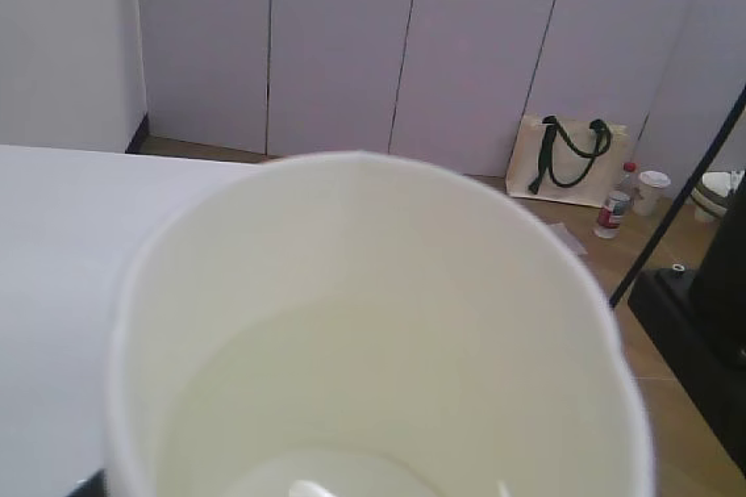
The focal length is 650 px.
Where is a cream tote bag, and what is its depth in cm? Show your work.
Pixel: (569, 161)
Opposite edges: (513, 152), (620, 166)
Size in the image = √((620 - 513)² + (166 - 152)²) = 108 px
Real size ≈ 35.8 cm
Depth = focal length × real size / size in the image = 650 × 35.8 / 108 = 215.5 cm
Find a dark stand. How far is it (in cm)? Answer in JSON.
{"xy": [699, 310], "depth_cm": 30.8}
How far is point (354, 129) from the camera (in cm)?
206.6
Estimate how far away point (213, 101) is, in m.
2.015
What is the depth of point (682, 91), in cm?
204.0
